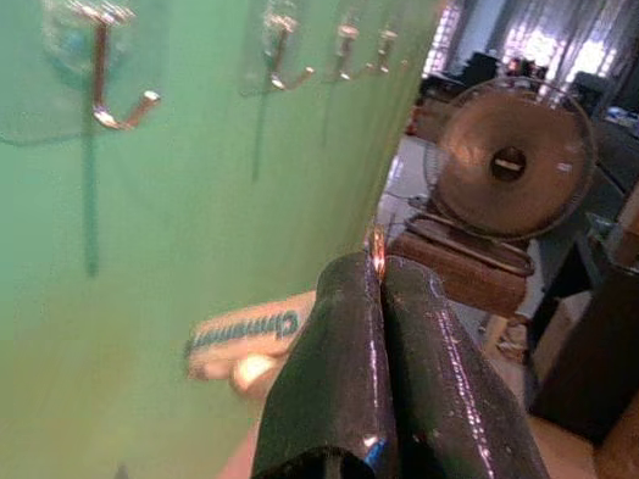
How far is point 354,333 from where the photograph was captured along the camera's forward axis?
0.067 meters

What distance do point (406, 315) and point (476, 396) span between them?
0.054 feet

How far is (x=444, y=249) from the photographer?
1263 millimetres

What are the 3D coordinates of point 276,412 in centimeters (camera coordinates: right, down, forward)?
(-0.5, 2.2, 6.3)

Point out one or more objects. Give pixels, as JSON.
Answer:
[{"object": "hook", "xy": [103, 63]}, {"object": "white key tag", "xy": [249, 333]}, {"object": "fan", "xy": [509, 159]}]

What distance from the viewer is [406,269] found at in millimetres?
92

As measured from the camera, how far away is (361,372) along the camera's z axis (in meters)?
0.061

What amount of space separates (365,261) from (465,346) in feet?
0.100

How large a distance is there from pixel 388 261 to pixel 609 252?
1.160m

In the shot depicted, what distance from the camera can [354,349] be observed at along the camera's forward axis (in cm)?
6.4

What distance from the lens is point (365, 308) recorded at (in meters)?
0.073

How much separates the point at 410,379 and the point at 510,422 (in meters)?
0.013

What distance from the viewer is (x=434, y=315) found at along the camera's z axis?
73 millimetres

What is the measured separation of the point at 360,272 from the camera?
0.087m

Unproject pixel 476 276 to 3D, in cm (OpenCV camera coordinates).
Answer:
(37.5, 8.8, 117.9)
